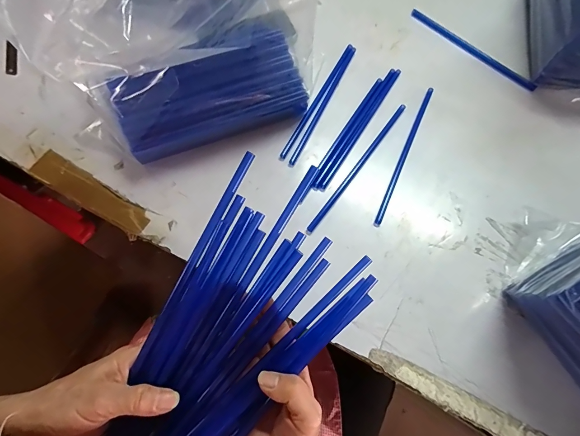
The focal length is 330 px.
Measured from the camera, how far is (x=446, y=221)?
42.2 cm

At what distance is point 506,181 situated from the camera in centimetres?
44.2

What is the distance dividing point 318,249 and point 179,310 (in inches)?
5.17

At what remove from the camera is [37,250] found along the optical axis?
54.6cm

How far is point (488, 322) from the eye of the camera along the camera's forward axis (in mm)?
367

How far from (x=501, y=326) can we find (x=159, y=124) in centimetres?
47.2

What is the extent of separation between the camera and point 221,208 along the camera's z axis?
0.943ft

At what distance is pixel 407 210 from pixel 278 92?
0.239m

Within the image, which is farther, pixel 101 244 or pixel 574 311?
pixel 101 244

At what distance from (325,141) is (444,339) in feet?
0.960

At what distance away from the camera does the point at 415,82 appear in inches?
20.35

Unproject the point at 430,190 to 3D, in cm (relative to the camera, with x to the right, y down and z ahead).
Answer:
(18.9, -3.7, 44.4)

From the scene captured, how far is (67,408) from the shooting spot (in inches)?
9.93

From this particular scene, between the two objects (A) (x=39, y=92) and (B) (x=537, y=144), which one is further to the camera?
(A) (x=39, y=92)

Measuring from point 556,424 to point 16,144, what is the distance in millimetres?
749

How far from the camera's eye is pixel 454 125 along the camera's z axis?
0.481 metres

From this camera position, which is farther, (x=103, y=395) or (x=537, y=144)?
(x=537, y=144)

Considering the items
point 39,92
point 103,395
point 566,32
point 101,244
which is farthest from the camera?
point 101,244

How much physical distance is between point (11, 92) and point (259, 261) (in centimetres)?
53.5

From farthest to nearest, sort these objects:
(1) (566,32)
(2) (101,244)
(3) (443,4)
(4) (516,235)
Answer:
(2) (101,244) → (3) (443,4) → (1) (566,32) → (4) (516,235)

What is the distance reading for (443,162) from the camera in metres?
0.462

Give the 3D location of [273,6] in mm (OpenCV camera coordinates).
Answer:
(-29, -374, 580)

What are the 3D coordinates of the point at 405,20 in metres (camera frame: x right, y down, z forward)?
(0.206, -0.351, 0.585)
